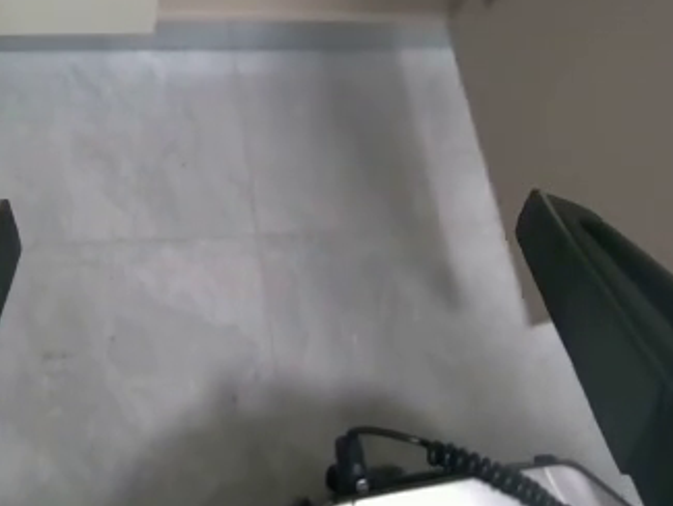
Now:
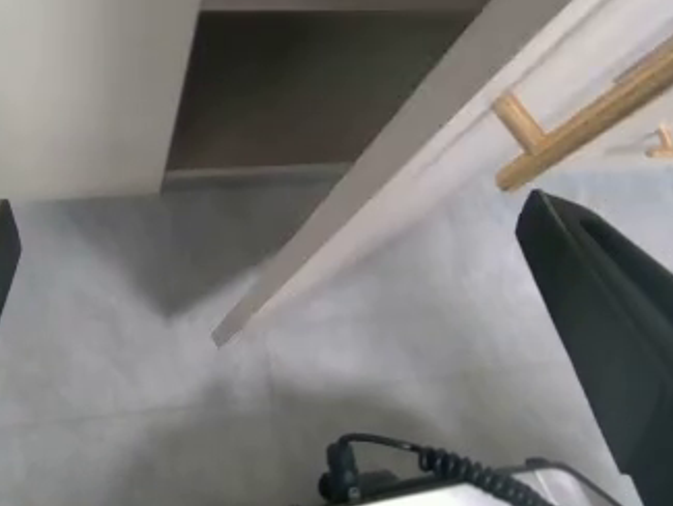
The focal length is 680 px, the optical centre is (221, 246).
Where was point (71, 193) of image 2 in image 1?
[67, 24]
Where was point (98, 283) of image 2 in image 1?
[92, 124]
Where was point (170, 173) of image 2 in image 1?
[157, 8]
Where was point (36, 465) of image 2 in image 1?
[32, 276]
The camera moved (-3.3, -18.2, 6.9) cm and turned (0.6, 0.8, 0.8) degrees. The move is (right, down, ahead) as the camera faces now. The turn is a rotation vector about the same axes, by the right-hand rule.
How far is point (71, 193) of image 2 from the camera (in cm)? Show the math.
Match in image 1: (67, 24)
Lens distortion: small
Without the rotation = (67, 24) rotated by (-0.6, -0.8, -0.8) degrees = (54, 33)
Disparity in y = 33 − 193 = -160 px
Pixels from centre = 33 − 246 = -213 px
Depth = (focal length × move down − pixels from centre × move ahead) / disparity = (680 × (-18.2) − (-213) × 6.9) / (-160) = (-12376 − (-1469.7)) / (-160) = -10906.3 / (-160) = 68.2 cm
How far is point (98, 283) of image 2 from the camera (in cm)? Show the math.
Match in image 1: (92, 124)
Lens distortion: small
Without the rotation = (92, 124) rotated by (-0.6, -0.8, -0.8) degrees = (81, 133)
Disparity in y = 133 − 283 = -150 px
Pixels from centre = 133 − 246 = -113 px
Depth = (focal length × move down − pixels from centre × move ahead) / disparity = (680 × (-18.2) − (-113) × 6.9) / (-150) = (-12376 − (-779.7)) / (-150) = -11596.3 / (-150) = 77.3 cm
